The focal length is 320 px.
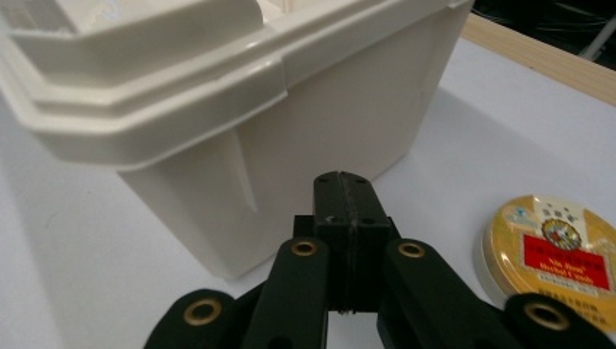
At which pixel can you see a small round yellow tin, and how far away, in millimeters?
[555,243], 160 millimeters

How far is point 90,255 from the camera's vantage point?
0.184 metres

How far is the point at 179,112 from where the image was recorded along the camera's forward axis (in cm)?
6.4

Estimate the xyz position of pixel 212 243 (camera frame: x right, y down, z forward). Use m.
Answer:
(-0.040, 0.029, 0.132)

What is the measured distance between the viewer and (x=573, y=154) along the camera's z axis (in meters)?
0.221

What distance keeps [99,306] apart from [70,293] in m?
0.020

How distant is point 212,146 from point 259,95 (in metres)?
0.020

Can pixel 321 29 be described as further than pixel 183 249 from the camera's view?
No

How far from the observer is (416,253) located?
0.070 metres

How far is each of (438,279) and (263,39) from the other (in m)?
0.062

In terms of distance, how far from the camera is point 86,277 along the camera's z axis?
176 millimetres

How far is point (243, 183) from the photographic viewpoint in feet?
0.407

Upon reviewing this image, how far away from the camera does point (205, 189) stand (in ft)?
0.369

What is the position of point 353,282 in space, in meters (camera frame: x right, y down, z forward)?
(0.011, 0.027, 0.078)

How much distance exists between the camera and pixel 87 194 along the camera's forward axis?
0.684ft

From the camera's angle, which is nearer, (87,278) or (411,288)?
(411,288)

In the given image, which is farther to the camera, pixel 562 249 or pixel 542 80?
pixel 542 80

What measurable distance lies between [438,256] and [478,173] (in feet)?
0.561

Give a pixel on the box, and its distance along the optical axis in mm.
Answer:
[240,146], 111 mm
